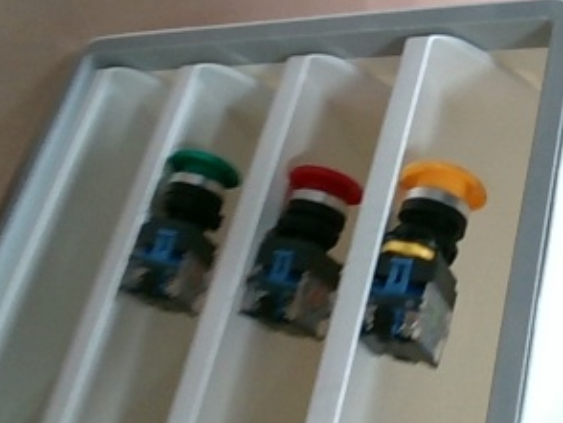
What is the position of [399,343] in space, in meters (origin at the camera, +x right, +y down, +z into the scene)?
(0.046, 0.051, 0.286)

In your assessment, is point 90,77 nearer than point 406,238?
No

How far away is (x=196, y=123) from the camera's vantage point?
39.8cm

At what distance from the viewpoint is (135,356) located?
36.2 centimetres

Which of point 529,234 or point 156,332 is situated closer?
point 529,234

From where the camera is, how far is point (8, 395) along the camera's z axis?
0.386 metres

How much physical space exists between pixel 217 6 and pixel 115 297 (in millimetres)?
274

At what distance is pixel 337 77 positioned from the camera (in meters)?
0.368

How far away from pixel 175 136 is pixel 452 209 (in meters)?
0.156

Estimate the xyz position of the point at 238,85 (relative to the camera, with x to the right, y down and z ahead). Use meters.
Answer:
(-0.023, -0.068, 0.402)

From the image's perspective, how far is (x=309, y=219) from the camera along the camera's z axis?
13.53 inches

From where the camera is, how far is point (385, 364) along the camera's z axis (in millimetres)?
302

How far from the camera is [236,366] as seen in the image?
33.0 cm

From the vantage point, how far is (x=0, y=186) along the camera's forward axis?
16.06 inches

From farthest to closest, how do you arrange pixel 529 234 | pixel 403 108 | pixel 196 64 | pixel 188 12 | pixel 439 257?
pixel 188 12
pixel 196 64
pixel 403 108
pixel 439 257
pixel 529 234

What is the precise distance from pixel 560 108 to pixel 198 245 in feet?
0.579

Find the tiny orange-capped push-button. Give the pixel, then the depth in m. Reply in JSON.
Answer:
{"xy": [420, 257], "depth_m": 0.293}

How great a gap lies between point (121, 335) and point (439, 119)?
181mm
